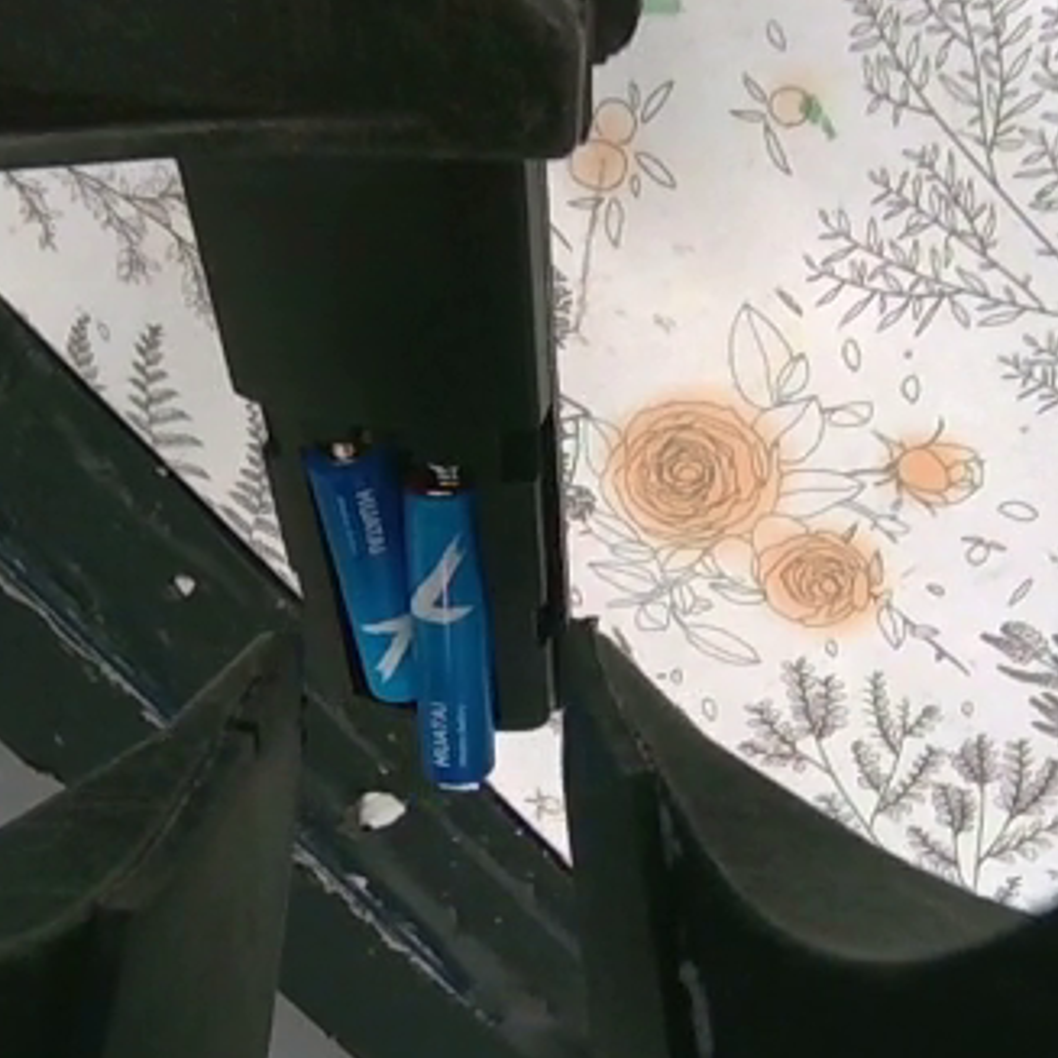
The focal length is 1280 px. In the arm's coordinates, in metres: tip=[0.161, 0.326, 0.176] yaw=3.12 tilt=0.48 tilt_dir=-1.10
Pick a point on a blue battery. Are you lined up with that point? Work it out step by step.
Blue battery: at (354, 480)
Where the gripper would land: (457, 607)
Error right in the picture ≈ -0.011 m
Error up in the picture ≈ 0.019 m
Picture right, in the arm's axes = (cos(yaw), sin(yaw)) = (cos(3.12), sin(3.12)) = (-1.000, 0.022)
Picture up, in the arm's axes = (-sin(yaw), cos(yaw)) = (-0.022, -1.000)
Move = error right × picture right + error up × picture up = -0.011 × (-1.000, 0.022) + 0.019 × (-0.022, -1.000) = (0.011, -0.019) m
Goal = tip + move = (0.161, 0.326) + (0.011, -0.019) = (0.172, 0.307) m
Distance to move = √(0.011² + (-0.019)²) = 0.022 m
Lined up (within 0.02 m)? 0.022 ≥ 0.02, so no
